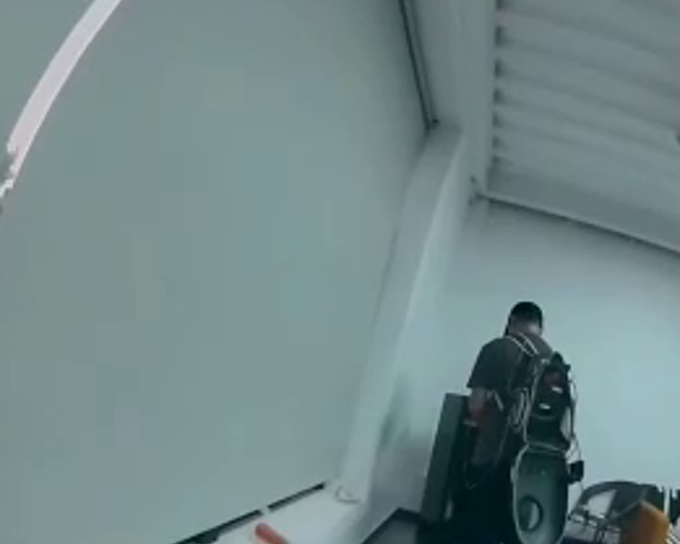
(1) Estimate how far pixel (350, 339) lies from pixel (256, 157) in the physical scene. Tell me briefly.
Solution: I'd say 3.2ft.
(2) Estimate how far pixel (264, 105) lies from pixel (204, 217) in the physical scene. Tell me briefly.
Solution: I'd say 1.1ft.
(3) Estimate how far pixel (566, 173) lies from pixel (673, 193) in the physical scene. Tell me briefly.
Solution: I'd say 2.8ft.
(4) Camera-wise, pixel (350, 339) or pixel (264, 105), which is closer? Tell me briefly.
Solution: Pixel (264, 105) is nearer the lens.
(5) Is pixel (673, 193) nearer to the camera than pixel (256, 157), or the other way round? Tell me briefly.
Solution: Pixel (256, 157) is closer to the camera.
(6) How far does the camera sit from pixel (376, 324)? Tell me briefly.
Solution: Maybe 7.2ft.
